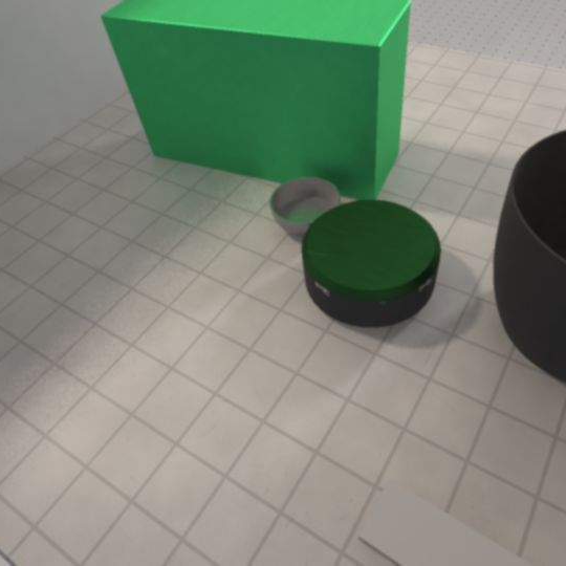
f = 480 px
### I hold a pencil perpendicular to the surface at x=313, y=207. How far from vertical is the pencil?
0°

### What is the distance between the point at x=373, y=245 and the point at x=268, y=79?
0.135 metres

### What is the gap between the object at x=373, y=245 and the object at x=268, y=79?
0.032 metres

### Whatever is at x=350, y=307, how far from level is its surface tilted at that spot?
90°

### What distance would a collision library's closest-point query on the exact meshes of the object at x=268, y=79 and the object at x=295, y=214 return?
0.007 metres

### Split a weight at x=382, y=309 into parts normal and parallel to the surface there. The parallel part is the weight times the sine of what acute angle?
90°

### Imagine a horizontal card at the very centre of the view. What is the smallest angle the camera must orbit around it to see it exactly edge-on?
49°

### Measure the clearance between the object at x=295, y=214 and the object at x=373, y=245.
0.005 metres

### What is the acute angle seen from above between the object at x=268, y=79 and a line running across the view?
25°

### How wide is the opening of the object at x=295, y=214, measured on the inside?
0.048 metres

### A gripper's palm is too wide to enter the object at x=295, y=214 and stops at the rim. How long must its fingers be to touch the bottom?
0.015 metres

